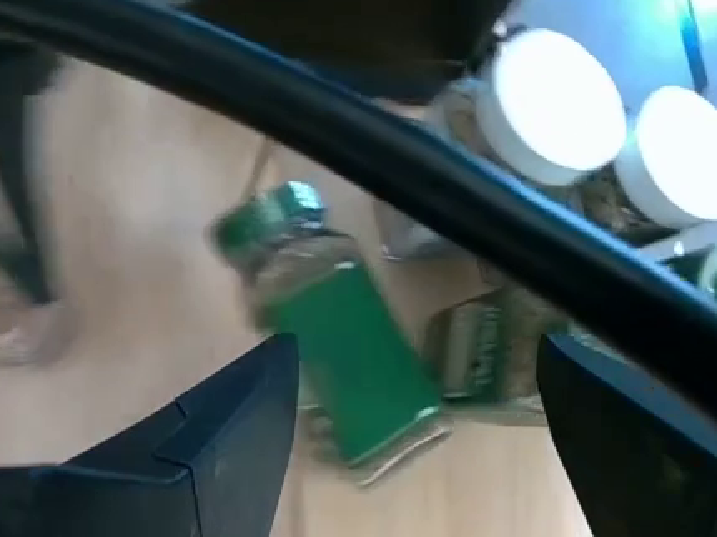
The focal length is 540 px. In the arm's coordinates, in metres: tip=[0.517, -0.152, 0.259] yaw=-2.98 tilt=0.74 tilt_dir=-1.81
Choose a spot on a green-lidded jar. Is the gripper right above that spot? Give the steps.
Green-lidded jar: pixel (330, 336)
Going straight down, the gripper lands at: (323, 384)
Offset right in the image ≈ 0.002 m
Offset up in the image ≈ 0.016 m
Image right, in the arm's axes = (cos(yaw), sin(yaw)) = (cos(-2.98), sin(-2.98)) = (-0.987, -0.161)
Image up, in the arm's axes = (-sin(yaw), cos(yaw)) = (0.161, -0.987)
Move = offset right × image right + offset up × image up = 0.002 × (-0.987, -0.161) + 0.016 × (0.161, -0.987) = (0.001, -0.016) m
New position = tip + move = (0.517, -0.152) + (0.001, -0.016) = (0.518, -0.168) m
Distance to move = √(0.001² + (-0.016)²) = 0.016 m
Lined up (within 0.02 m)? 0.016 < 0.02, so yes
